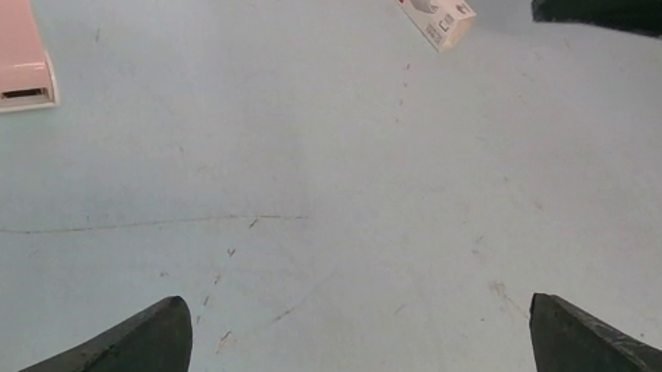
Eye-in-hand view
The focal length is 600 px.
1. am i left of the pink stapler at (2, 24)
No.
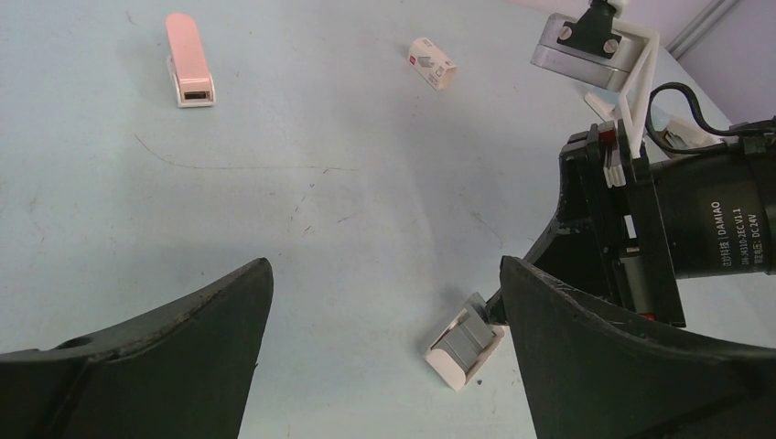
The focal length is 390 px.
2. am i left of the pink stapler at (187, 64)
No.
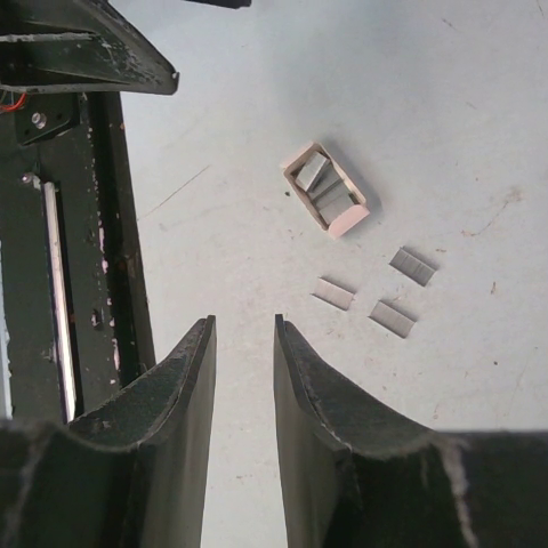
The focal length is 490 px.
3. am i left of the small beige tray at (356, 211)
Yes.
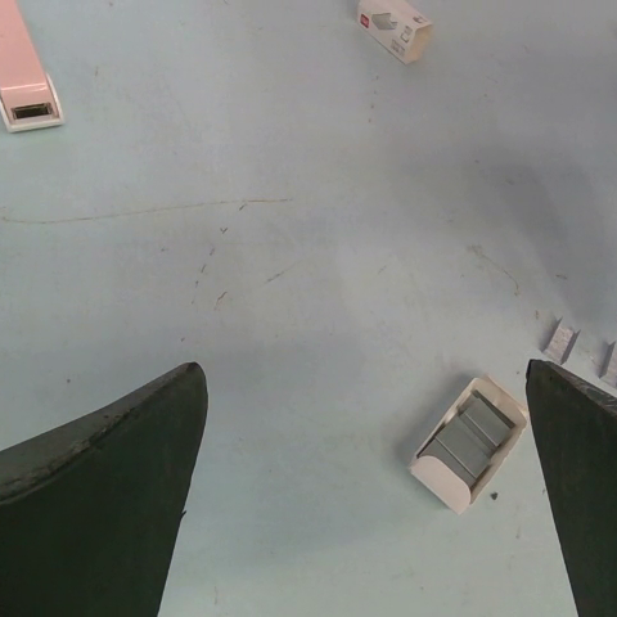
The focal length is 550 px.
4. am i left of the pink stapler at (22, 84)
No.
